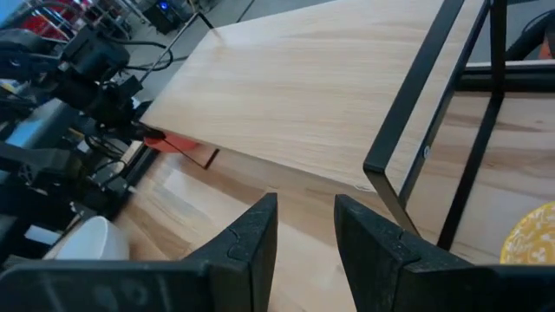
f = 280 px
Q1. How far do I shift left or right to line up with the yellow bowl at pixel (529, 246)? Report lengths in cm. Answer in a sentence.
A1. The side offset from the fingertips to the yellow bowl works out to 15.6 centimeters right.

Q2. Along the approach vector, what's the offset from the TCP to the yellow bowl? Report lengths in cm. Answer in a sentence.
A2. The yellow bowl lies ahead of the gripper tips, along the gripper axis, by 5.9 centimeters.

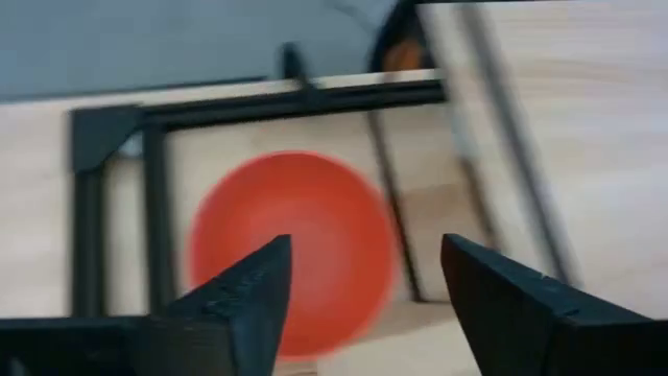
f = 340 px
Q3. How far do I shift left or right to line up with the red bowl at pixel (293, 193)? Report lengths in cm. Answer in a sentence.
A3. The side offset from the fingertips to the red bowl works out to 5.1 centimeters left.

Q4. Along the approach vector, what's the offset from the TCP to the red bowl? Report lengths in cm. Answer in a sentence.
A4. The red bowl lies ahead of the gripper tips, along the gripper axis, by 19.8 centimeters.

